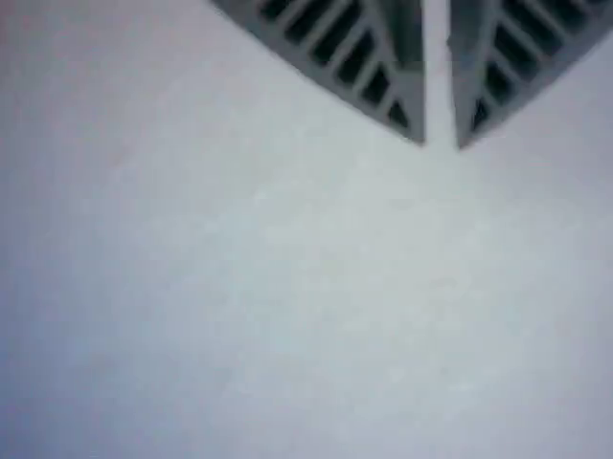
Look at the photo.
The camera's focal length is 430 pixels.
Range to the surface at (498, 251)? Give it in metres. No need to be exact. 0.17 metres
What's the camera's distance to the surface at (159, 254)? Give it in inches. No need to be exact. 7 inches
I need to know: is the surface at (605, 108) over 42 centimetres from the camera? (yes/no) no
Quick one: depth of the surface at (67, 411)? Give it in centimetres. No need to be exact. 16 centimetres
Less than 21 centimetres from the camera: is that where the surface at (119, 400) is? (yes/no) yes
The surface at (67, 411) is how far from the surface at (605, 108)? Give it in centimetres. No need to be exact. 25 centimetres
